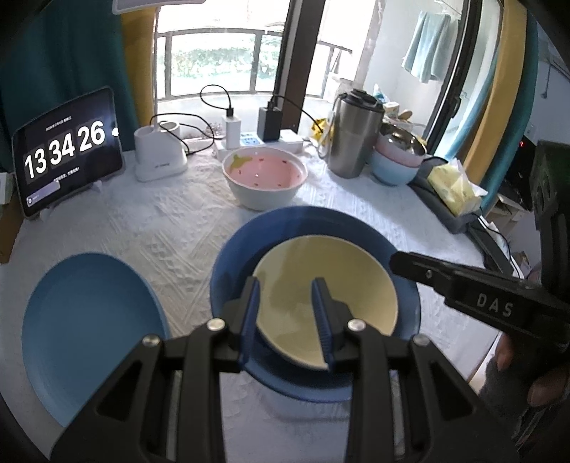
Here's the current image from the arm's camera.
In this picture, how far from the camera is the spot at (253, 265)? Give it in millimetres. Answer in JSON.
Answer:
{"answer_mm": 187}
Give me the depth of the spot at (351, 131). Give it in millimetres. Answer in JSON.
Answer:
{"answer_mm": 340}
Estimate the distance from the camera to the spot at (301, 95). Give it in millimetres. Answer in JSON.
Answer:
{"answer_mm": 509}
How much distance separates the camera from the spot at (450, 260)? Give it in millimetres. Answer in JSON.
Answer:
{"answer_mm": 296}
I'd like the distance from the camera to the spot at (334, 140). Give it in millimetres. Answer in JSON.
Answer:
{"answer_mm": 377}
